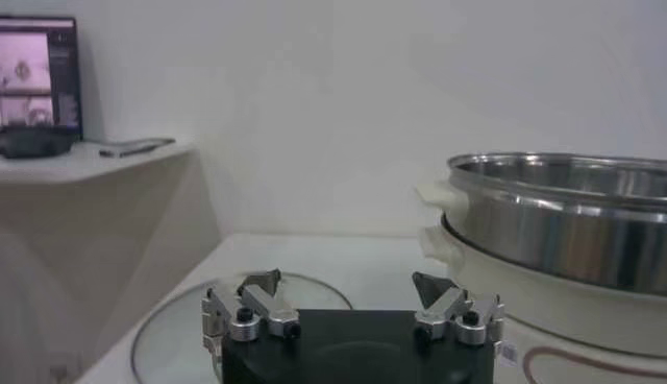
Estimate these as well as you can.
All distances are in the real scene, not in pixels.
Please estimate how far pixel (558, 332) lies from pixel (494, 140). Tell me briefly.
Roughly 48.9 cm.
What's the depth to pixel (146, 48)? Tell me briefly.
Approximately 72.0 cm.
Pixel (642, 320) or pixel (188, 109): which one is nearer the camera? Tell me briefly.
The nearer one is pixel (642, 320).
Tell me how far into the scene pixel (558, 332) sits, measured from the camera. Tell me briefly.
The depth is 29.0 cm.
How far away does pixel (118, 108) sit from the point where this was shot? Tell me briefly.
Roughly 75.6 cm from the viewpoint.
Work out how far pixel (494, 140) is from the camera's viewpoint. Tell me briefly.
I'd say 70.1 cm.
